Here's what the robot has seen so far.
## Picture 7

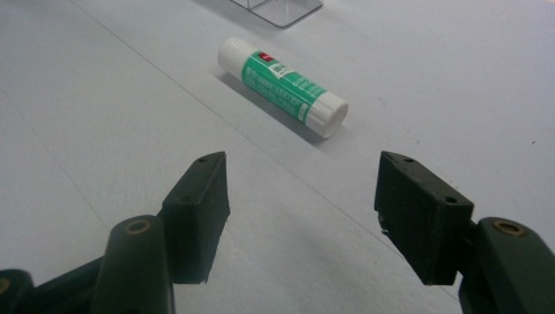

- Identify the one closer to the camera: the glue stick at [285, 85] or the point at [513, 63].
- The glue stick at [285, 85], I think.
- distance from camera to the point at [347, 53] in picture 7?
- That's 23 cm.
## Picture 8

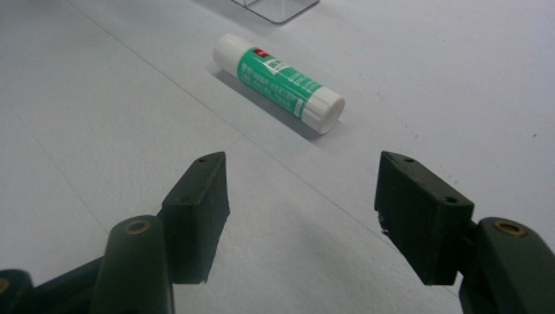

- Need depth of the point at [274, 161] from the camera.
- Somewhere near 17 cm.
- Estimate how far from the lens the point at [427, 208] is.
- The camera is 7 cm from the point at [427, 208].
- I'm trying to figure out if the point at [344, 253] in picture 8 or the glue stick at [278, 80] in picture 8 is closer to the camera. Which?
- the point at [344, 253] in picture 8
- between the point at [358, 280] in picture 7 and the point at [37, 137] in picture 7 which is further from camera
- The point at [37, 137] in picture 7 is further away.
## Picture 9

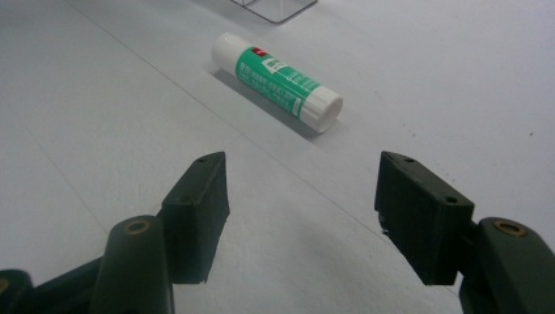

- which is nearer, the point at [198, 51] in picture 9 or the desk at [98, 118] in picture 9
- The desk at [98, 118] in picture 9 sits closer.
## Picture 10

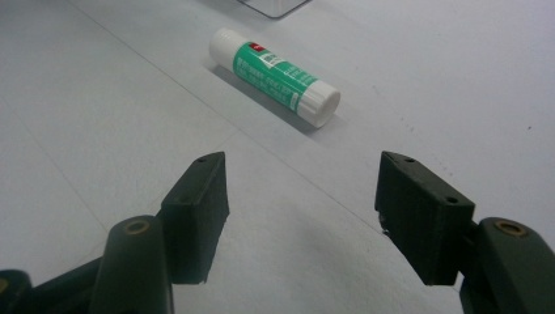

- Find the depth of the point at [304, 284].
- 13 cm, roughly.
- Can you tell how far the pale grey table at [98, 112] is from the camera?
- Maybe 19 cm.
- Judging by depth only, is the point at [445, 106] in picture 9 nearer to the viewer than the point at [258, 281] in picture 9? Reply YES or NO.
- NO.
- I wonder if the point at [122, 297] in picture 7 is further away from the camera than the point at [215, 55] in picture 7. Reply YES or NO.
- NO.
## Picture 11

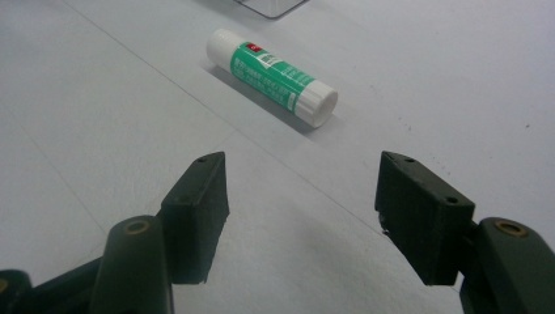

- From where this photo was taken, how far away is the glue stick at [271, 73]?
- Depth: 17 cm.
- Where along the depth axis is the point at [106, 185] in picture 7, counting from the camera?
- Its depth is about 17 cm.
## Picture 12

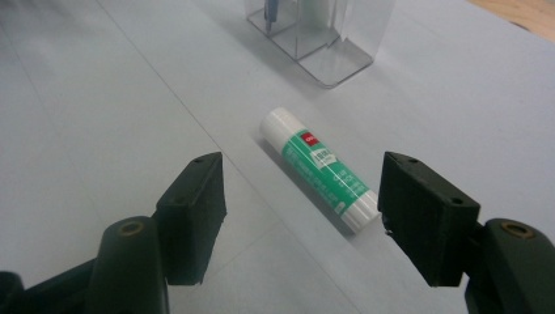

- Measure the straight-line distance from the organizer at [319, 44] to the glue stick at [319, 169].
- It comes to 10 cm.
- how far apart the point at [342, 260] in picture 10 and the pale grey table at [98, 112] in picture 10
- 18 cm
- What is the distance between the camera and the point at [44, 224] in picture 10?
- It's roughly 15 cm from the lens.
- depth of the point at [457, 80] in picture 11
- The point at [457, 80] in picture 11 sits about 20 cm away.
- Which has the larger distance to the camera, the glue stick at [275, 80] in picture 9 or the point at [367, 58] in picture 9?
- I'd go with the point at [367, 58] in picture 9.
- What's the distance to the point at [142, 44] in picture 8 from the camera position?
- About 24 cm.
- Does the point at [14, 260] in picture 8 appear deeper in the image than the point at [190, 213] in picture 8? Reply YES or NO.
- YES.
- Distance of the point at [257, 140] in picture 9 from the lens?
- 18 cm.
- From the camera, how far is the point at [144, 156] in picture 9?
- Close to 17 cm.
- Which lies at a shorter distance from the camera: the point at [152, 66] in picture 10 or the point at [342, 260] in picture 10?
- It's the point at [342, 260] in picture 10.
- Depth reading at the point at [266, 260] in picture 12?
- It's roughly 17 cm from the lens.
